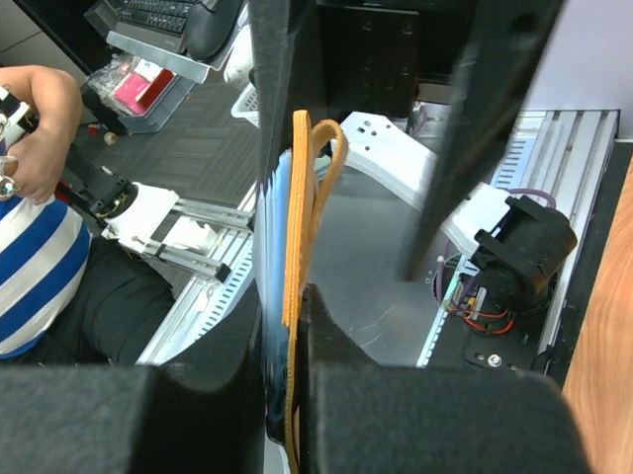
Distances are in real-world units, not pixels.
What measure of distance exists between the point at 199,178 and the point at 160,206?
177.1 centimetres

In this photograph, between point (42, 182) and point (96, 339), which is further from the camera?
point (96, 339)

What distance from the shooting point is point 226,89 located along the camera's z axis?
3.202m

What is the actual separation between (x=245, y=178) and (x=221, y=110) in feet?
3.045

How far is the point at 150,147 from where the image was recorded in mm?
3227

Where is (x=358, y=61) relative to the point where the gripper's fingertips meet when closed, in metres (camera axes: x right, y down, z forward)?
(0.027, -0.089, 0.021)

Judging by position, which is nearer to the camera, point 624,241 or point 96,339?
point 624,241

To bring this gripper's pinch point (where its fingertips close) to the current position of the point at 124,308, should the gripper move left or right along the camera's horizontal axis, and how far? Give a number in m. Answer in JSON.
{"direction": "left", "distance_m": 0.390}

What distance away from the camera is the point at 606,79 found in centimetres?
56.4

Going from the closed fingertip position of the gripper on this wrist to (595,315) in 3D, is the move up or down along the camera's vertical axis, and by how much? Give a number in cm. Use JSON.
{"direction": "down", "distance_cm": 6.6}

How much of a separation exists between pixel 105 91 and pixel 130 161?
22.70 inches

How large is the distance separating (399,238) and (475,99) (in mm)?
517

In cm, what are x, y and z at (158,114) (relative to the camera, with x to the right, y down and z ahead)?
(-125.8, -98.2, 334.0)

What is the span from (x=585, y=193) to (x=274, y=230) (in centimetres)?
56.2

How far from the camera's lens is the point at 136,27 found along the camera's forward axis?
634mm

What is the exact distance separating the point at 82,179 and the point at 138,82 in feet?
9.095

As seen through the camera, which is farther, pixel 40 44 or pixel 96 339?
pixel 40 44

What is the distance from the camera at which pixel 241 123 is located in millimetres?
2766

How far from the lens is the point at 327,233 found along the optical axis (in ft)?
2.318

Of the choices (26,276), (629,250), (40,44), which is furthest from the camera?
(40,44)

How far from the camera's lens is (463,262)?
566mm

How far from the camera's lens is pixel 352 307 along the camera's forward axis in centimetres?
60.4

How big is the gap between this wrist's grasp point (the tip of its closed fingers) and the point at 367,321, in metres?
0.448

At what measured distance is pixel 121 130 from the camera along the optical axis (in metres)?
3.654

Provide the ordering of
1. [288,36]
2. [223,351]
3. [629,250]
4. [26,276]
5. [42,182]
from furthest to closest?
1. [26,276]
2. [42,182]
3. [629,250]
4. [288,36]
5. [223,351]

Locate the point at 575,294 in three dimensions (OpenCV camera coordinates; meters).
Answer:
(0.297, 0.066, 0.493)

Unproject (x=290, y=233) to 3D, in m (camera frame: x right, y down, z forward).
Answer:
(-0.007, -0.001, 0.109)
